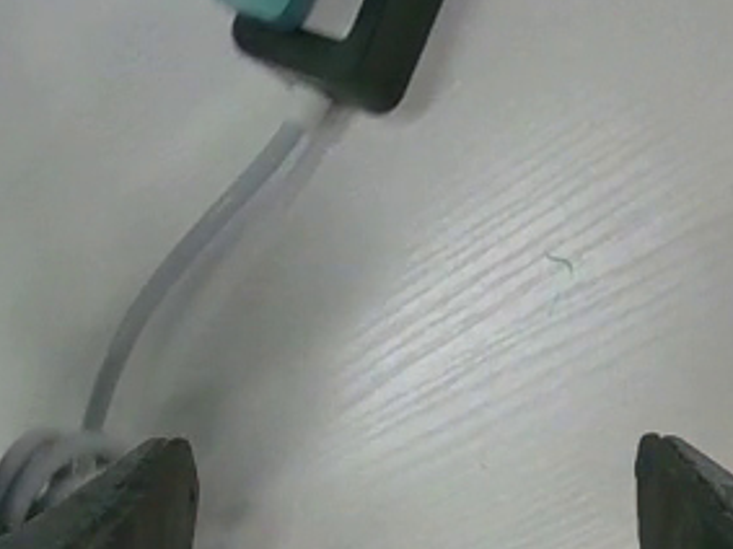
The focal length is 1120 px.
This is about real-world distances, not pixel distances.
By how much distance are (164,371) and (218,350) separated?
22mm

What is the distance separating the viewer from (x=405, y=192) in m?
0.350

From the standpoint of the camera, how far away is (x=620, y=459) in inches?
12.10

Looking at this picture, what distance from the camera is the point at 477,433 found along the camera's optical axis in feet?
1.072

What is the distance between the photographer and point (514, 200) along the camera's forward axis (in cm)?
33.4

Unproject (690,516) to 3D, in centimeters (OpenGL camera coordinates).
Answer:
(3.4, -2.6, -11.5)

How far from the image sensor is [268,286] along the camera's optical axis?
0.366 metres

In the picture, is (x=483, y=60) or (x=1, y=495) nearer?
(x=1, y=495)

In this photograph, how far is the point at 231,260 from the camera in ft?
1.225

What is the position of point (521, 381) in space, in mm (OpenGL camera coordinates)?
(46, -31, -324)

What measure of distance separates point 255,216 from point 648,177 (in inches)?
5.09

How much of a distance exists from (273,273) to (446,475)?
8.8cm

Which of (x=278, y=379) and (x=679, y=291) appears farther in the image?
(x=278, y=379)

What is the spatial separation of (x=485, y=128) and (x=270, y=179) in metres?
0.075

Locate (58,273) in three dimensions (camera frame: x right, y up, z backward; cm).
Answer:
(-10.9, 0.0, -40.4)

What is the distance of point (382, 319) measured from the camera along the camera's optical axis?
0.346 metres

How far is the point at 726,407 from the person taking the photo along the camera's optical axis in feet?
0.976

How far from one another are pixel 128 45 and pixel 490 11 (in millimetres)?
137

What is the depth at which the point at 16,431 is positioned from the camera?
1.316 ft

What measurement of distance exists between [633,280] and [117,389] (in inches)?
7.04

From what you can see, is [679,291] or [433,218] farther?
[433,218]
